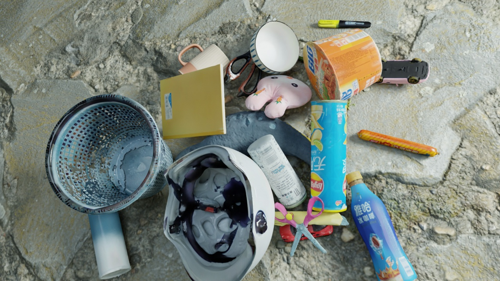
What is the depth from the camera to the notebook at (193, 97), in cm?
79.3
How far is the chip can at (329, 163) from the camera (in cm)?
69.4
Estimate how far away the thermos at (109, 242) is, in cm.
79.1
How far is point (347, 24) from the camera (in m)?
0.851
